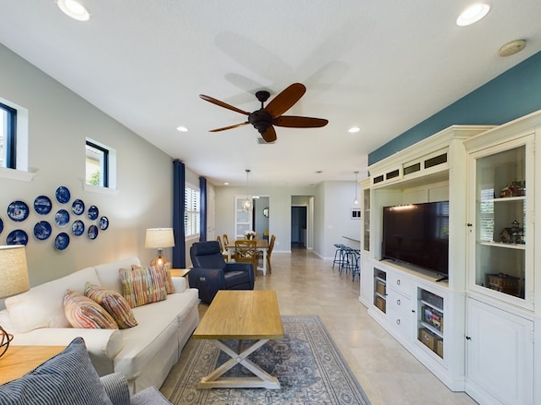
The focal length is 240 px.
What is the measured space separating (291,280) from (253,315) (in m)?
3.45

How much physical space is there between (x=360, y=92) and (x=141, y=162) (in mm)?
3283

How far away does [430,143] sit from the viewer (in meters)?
2.47

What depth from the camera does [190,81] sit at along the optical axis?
7.25ft

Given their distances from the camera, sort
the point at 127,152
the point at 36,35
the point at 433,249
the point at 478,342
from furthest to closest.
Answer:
the point at 127,152
the point at 433,249
the point at 478,342
the point at 36,35

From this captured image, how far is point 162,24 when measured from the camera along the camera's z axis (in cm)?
156

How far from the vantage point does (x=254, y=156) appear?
4.85 m

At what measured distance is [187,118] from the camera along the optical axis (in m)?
3.02

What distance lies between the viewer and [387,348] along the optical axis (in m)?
2.73

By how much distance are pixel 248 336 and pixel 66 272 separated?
6.37 feet

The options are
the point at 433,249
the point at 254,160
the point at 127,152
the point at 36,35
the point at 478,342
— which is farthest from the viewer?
the point at 254,160

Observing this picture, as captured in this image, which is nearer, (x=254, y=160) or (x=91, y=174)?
(x=91, y=174)

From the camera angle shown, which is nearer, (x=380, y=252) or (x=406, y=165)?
(x=406, y=165)

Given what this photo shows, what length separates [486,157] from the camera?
208 centimetres

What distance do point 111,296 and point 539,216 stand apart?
10.7ft

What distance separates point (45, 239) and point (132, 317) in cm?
106

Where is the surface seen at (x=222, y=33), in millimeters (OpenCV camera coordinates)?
(-330, -1134, 1644)

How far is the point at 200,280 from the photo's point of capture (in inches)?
155

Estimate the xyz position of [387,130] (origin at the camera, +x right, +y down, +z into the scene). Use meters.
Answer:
(1.63, -1.01, 3.47)

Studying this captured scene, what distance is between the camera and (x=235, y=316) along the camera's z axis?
2.21m

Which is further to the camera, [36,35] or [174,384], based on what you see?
[174,384]

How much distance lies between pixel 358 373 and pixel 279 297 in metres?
2.22

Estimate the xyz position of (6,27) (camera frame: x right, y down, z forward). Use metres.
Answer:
(-1.77, -1.17, 1.59)
